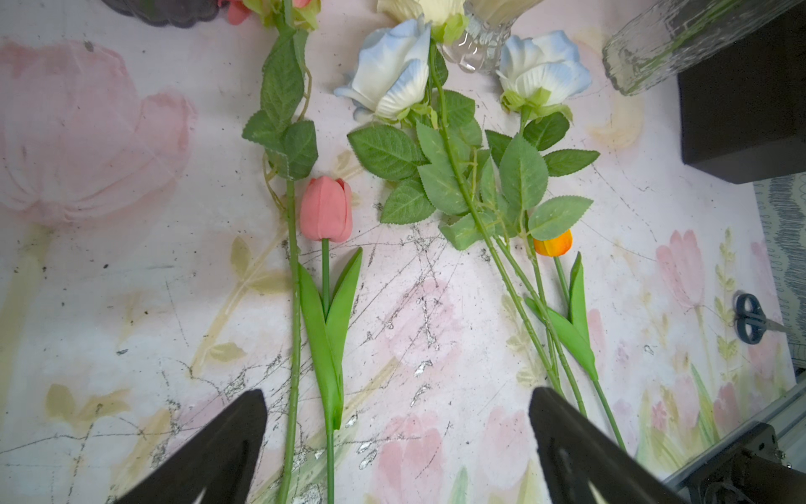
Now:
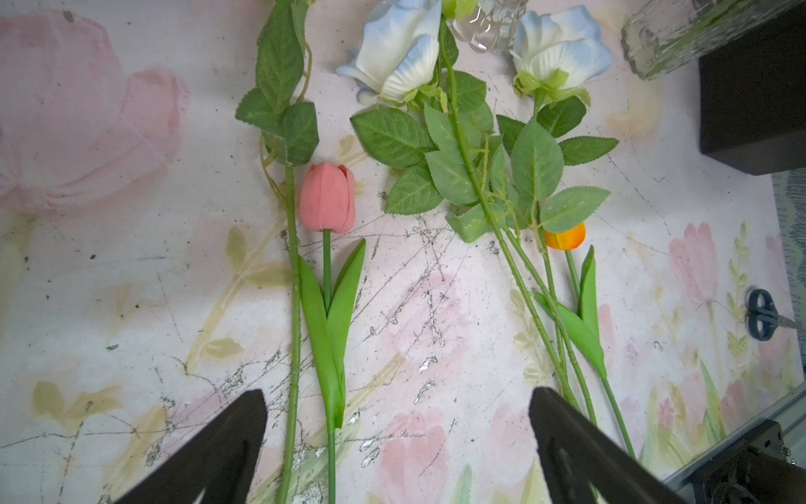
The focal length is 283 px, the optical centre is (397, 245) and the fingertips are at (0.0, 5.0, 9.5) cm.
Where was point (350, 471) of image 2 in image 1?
[348, 473]
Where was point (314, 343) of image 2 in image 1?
[313, 347]
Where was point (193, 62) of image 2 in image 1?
[201, 85]
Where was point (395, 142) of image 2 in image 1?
[389, 156]
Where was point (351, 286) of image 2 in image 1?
[348, 292]
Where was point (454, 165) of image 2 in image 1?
[445, 177]
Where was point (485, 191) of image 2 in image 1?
[475, 201]
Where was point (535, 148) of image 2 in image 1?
[521, 161]
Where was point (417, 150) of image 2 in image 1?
[410, 164]
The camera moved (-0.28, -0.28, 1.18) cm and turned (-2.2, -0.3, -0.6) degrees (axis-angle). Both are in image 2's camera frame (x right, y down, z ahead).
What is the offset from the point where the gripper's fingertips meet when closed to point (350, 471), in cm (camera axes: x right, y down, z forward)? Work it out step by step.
Match in image 1: (348, 473)
Lens distortion: small
With the camera's turn undone = (348, 473) rotated by (2.2, 0.3, 0.6) degrees = (349, 455)
Parallax in y = 455 - 471 = -16 px
Pixels from centre = 455 - 245 = 210 px
Depth = (focal length × move down - pixels from centre × move ahead) / parallax = (283 × (-0.28) - 210 × 1.18) / (-16) = (-79.24 - 247.8) / (-16) = -327.04 / (-16) = 20.4 cm
Right of the camera ≈ -3.4 cm
Down from the camera ≈ 15.2 cm
Offset = (right, down, depth) - fingertips = (-3.4, 15.2, 20.4) - (0.0, 5.0, 9.5) = (-3.4, 10.2, 10.9) cm
Between the fingers? no
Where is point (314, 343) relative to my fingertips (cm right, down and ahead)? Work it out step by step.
Match in image 1: (313, 347)
Lens distortion: small
With the camera's turn undone = (313, 347) rotated by (2.2, 0.3, 0.6) degrees = (315, 334)
Parallax in y = 334 - 343 = -9 px, too small to triangulate
Depth by eye ≈ 18.4 cm
Right of the camera ≈ -5.4 cm
Down from the camera ≈ 6.0 cm
Offset = (right, down, depth) - fingertips = (-5.4, 6.0, 18.4) - (0.0, 5.0, 9.5) = (-5.4, 1.0, 8.9) cm
Between the fingers? no
